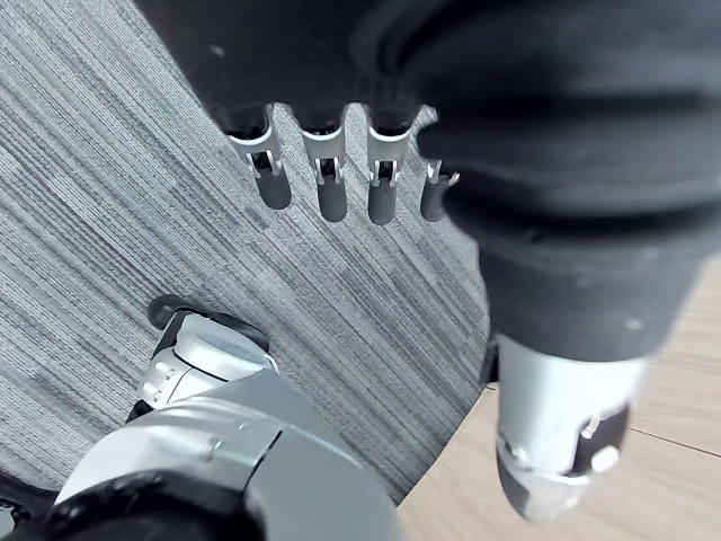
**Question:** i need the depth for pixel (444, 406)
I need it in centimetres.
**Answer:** 77.8 centimetres

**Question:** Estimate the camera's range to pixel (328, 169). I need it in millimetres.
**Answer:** 153 millimetres

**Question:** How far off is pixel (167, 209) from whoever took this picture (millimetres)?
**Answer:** 553 millimetres

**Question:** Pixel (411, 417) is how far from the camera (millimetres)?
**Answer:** 740 millimetres

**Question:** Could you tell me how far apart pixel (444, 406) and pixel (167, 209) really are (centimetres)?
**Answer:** 67.6 centimetres

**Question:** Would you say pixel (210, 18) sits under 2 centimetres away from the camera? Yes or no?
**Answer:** no

